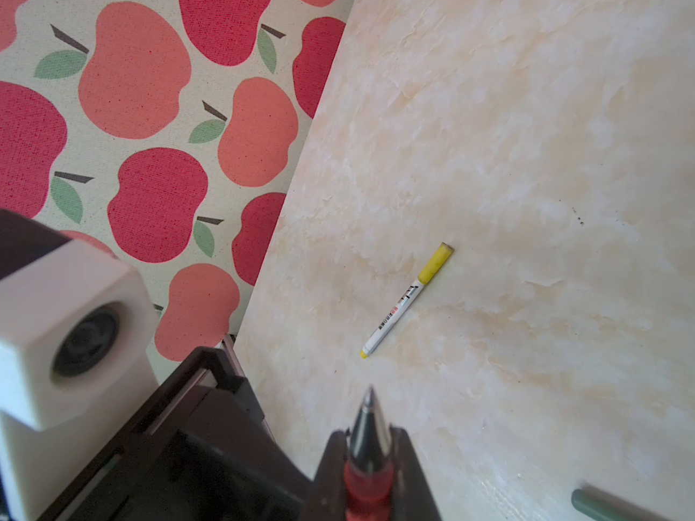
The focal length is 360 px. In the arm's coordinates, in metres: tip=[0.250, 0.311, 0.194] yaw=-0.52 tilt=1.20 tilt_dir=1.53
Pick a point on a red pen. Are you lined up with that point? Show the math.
Red pen: pixel (367, 493)
Where the gripper would land, going straight down: (618, 449)
Gap right in the image: about 0.018 m, ignoring height (the point only appears left of the landing spot because of the viewpoint)
Gap up in the image: about -0.008 m
Image right, in the arm's axes = (cos(yaw), sin(yaw)) = (cos(-0.52), sin(-0.52)) = (0.868, -0.497)
Image up, in the arm's axes = (-sin(yaw), cos(yaw)) = (0.497, 0.868)
Move = gap right * image right + gap up * image up = 0.018 * (0.868, -0.497) + (-0.008) * (0.497, 0.868) = (0.012, -0.016) m
New position = tip + move = (0.250, 0.311) + (0.012, -0.016) = (0.262, 0.295) m
Length of the move = sqrt(0.012^2 + (-0.016)^2) = 0.02000 m
Lined up (within 0.02 m)? 0.02000 >= 0.02, so no
